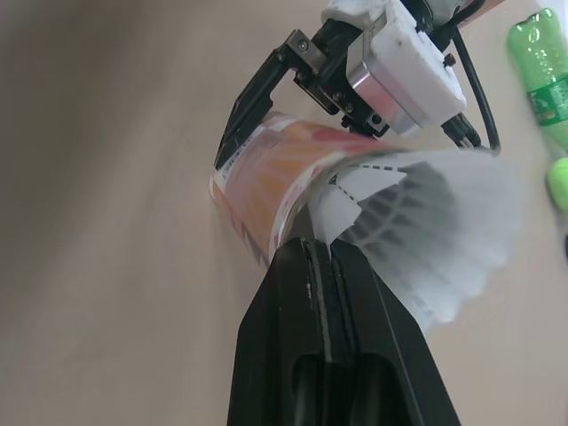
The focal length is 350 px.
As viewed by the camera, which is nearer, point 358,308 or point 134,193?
point 358,308

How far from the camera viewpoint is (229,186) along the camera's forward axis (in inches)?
7.41

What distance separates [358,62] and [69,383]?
0.200m

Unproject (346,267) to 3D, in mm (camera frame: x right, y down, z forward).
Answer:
(13, 11, 73)

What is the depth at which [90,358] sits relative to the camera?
17.8cm

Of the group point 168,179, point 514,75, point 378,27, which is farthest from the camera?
point 514,75

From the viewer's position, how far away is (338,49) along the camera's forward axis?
0.175 metres

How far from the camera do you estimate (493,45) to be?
19.63 inches

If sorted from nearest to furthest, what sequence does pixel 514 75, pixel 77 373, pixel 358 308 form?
pixel 358 308
pixel 77 373
pixel 514 75

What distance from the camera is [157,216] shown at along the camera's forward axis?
210 millimetres

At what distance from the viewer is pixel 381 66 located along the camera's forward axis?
0.132 metres

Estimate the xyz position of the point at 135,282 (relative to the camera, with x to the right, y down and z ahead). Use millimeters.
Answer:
(-84, 38, 196)

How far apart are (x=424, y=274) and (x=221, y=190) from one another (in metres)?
0.118

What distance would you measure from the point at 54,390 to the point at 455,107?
0.732 ft

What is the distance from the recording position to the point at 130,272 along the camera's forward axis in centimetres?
19.6

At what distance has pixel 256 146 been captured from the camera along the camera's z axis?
0.582 ft

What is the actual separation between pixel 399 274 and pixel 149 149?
162mm

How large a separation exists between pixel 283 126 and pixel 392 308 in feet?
0.422

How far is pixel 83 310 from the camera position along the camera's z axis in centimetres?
18.1

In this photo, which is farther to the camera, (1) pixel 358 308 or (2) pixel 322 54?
(2) pixel 322 54

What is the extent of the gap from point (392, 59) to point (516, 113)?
1.599 ft

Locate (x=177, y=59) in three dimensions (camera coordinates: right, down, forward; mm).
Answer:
(-72, -105, 234)
